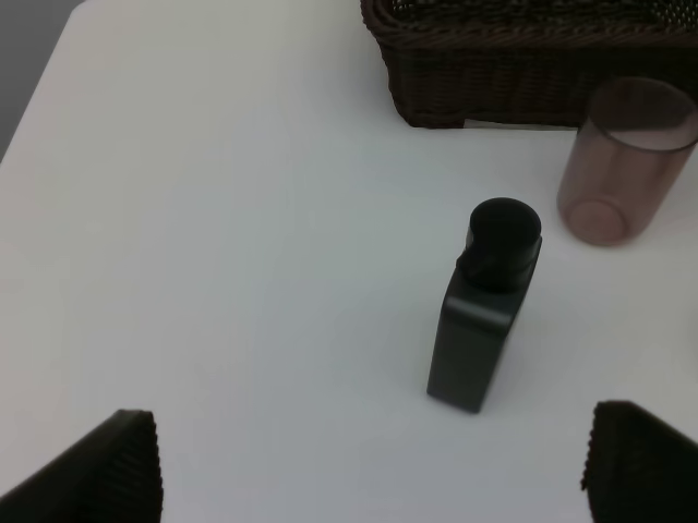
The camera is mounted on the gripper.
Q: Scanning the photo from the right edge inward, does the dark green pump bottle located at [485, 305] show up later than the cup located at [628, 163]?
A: yes
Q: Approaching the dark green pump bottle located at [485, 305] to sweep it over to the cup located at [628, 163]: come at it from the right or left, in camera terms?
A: left
